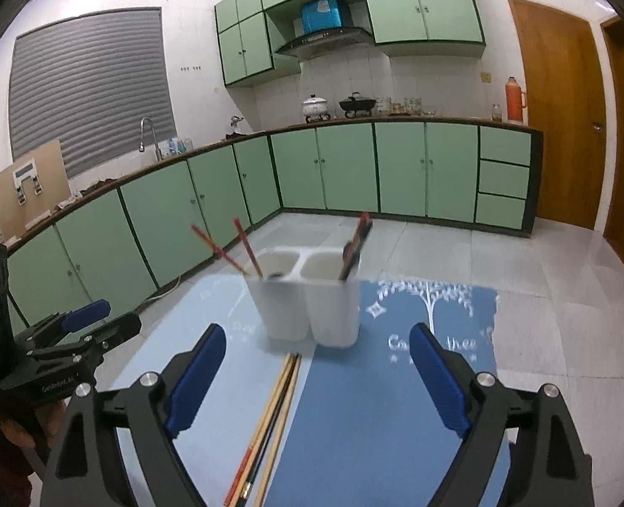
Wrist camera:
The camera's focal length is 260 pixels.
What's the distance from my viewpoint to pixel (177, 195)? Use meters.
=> 1.458
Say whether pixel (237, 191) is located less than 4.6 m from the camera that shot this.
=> Yes.
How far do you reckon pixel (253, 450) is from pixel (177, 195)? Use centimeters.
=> 157.5
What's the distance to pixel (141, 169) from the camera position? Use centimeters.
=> 124.7
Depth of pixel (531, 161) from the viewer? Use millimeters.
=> 1147
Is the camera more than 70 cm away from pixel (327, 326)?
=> No.
